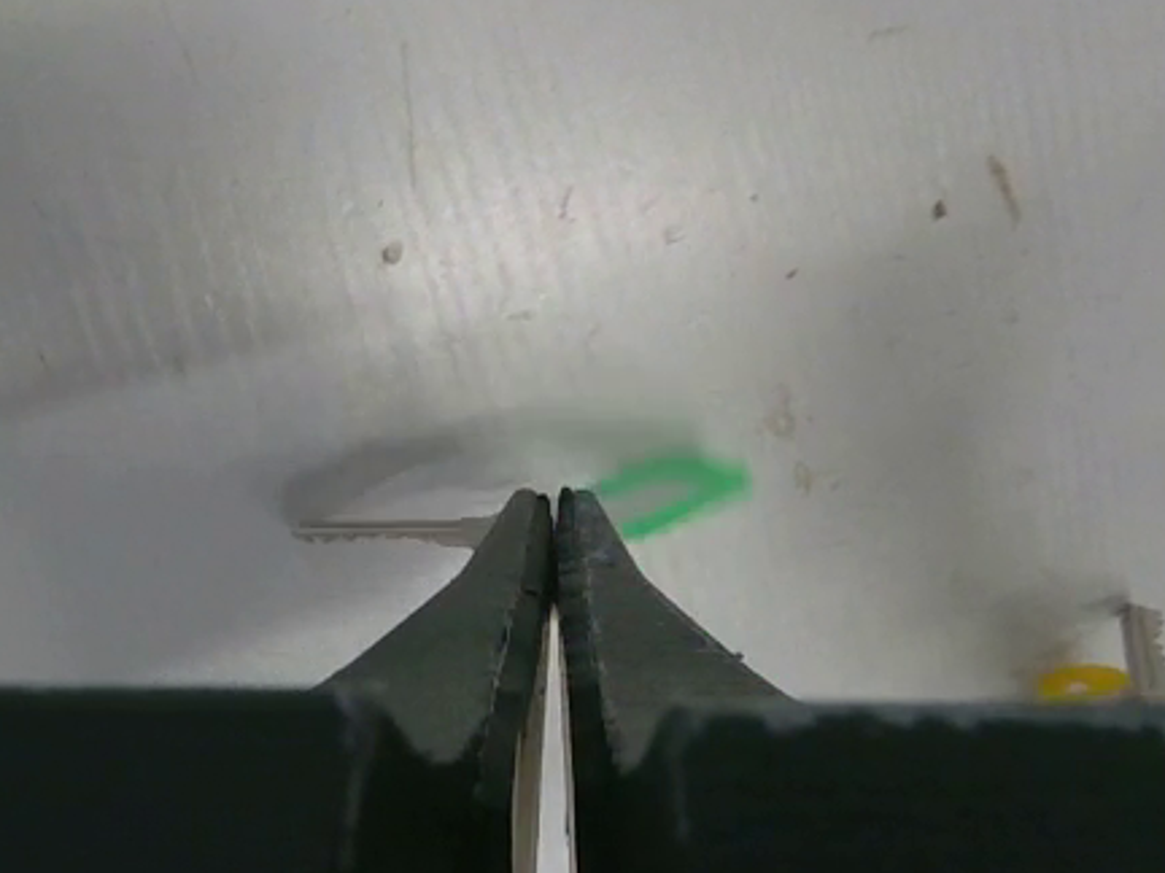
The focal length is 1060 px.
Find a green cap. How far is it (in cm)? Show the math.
Pixel: (667, 489)
Edges: (660, 455), (688, 522)
Size in the image = √((688 - 660)² + (522 - 455)²) = 73 px
Real size ≈ 1.4 cm
Depth = focal length × real size / size in the image = 1060 × 1.4 / 73 = 20.3 cm
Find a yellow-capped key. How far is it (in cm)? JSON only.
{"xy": [1077, 674], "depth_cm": 23.6}
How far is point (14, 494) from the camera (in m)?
0.164
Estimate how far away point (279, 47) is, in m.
0.168
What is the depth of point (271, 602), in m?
0.178
